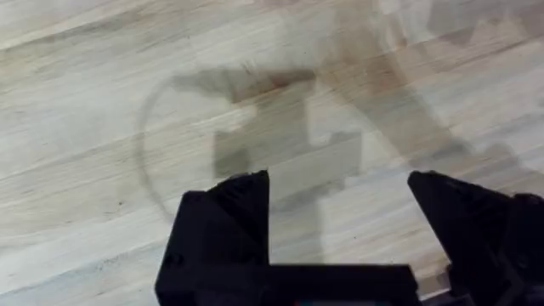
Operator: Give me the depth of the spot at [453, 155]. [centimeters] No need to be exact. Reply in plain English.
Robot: The spot at [453, 155] appears at a camera distance of 43 cm.
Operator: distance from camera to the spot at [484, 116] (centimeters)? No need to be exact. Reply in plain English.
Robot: In camera coordinates, the spot at [484, 116] has a depth of 43 cm.
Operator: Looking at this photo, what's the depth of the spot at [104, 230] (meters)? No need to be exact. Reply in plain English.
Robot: Measured from the camera, the spot at [104, 230] is 0.40 m away.
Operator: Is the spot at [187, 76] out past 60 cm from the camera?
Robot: no
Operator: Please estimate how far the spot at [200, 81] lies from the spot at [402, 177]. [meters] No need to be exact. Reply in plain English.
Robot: Between the spot at [200, 81] and the spot at [402, 177], the distance is 0.30 m.
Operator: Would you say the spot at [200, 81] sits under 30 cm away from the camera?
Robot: no
